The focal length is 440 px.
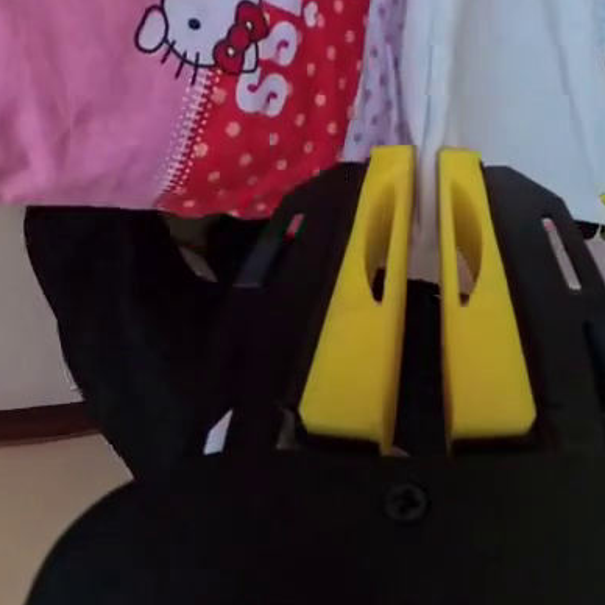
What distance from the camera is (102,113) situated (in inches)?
7.75

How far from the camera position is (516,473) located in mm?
55

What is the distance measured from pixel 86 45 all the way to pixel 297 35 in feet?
0.402

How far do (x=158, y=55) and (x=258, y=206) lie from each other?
0.129 m

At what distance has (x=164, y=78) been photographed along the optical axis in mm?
202

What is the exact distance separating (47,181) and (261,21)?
0.145 metres

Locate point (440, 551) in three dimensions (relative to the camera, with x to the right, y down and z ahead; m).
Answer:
(0.015, 0.033, 0.052)

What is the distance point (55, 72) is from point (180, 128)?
73 millimetres

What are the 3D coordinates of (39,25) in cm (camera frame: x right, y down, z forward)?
(-12.3, -10.4, 15.2)

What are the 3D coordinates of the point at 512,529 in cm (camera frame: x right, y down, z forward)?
(2.4, 3.1, 5.1)

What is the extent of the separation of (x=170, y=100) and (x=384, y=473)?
0.211 meters

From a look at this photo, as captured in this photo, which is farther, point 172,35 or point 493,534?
point 172,35

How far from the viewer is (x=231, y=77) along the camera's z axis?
22.0 cm

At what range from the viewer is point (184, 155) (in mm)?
238

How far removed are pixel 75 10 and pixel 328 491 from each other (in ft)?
0.674

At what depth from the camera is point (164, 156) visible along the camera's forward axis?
23.2cm

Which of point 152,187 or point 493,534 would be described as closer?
point 493,534

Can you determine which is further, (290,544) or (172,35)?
(172,35)

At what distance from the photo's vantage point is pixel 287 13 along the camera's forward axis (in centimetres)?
21.8

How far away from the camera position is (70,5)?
155 millimetres

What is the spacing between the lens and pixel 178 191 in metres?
0.261
